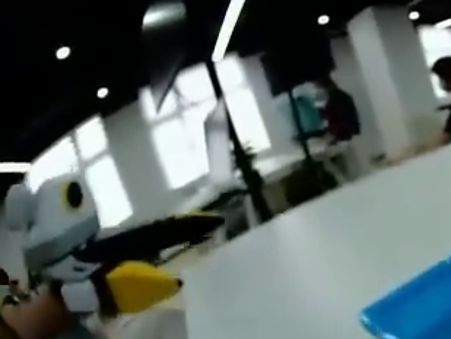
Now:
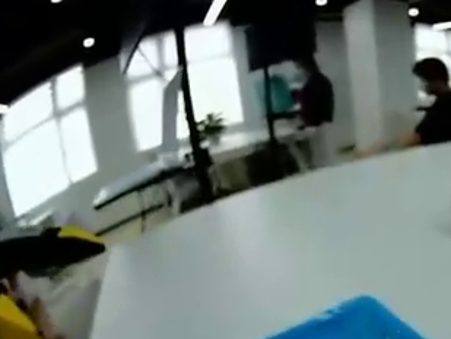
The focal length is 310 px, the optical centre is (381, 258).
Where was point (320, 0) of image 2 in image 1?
[322, 19]
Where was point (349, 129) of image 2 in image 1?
[377, 139]
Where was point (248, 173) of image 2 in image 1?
[286, 195]
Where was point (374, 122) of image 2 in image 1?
[399, 128]
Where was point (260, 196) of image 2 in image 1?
[324, 202]
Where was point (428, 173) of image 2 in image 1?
out of view
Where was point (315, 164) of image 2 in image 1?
[353, 175]
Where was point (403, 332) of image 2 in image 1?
out of view
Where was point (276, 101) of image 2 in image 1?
[306, 120]
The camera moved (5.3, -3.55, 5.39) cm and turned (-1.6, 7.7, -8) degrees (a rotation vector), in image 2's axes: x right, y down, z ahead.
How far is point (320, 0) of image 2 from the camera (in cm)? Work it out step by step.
Match in image 1: (322, 19)
Lens distortion: too large to triangulate
Estimated depth ≈ 296.7 cm
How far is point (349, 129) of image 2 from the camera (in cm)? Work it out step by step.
Match in image 1: (377, 139)
Lens distortion: too large to triangulate
Estimated depth ≈ 419.1 cm
